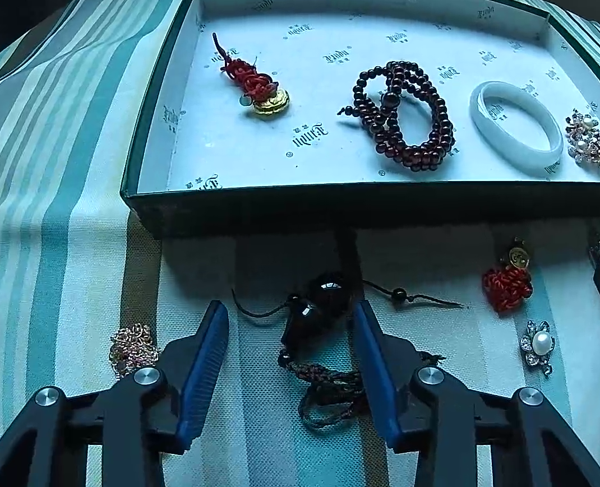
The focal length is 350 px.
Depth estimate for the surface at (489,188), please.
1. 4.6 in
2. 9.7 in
1.
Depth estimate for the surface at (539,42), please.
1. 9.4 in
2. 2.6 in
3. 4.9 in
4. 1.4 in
1.
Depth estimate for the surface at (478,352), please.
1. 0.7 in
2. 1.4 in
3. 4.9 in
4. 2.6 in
3.
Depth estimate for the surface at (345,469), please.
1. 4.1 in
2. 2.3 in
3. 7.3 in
1.
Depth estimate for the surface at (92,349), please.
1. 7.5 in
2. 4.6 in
2.
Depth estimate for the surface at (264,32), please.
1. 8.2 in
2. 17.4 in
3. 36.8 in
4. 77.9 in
1.
